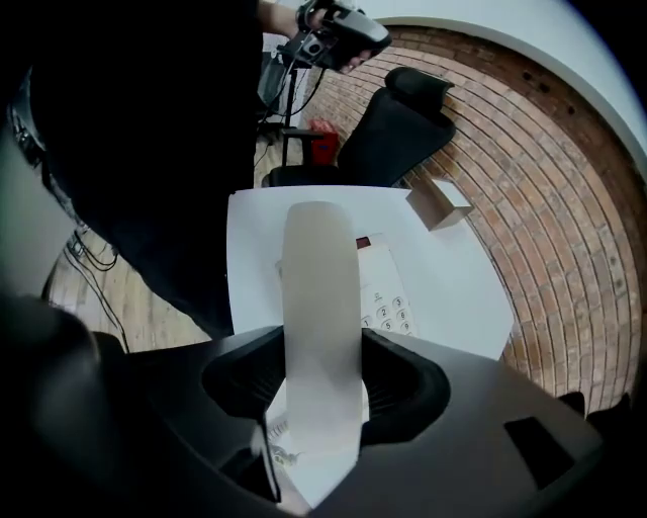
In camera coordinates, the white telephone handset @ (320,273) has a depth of 3.7 inches.
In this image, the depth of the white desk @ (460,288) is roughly 12.5 inches.
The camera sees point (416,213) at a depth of 16.0 inches.
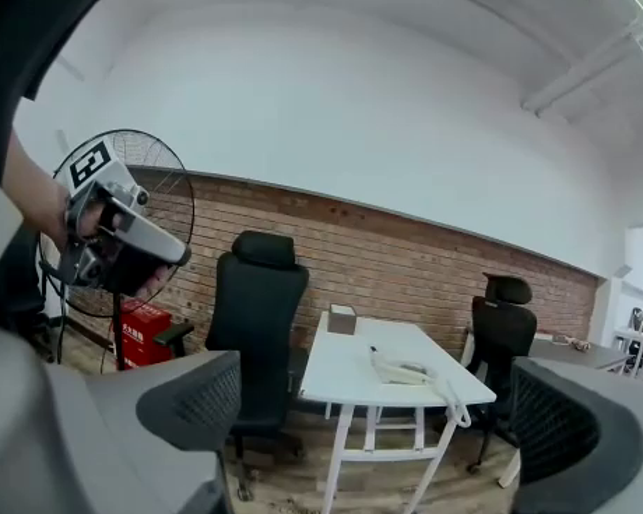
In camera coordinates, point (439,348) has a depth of 34.4 inches.
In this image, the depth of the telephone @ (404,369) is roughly 22.0 inches.
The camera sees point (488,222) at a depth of 45.8 inches.
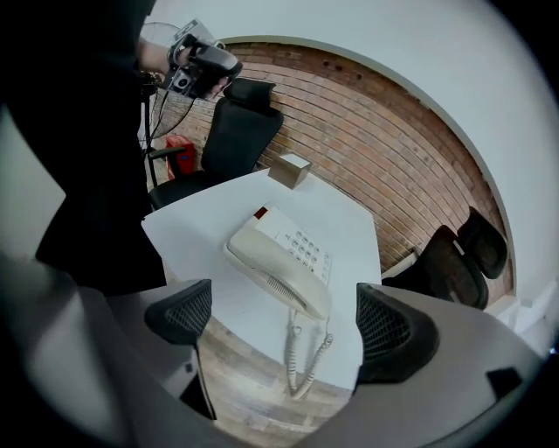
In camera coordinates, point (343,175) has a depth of 29.0 inches.
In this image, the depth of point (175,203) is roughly 11.3 inches.
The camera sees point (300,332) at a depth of 7.3 inches.
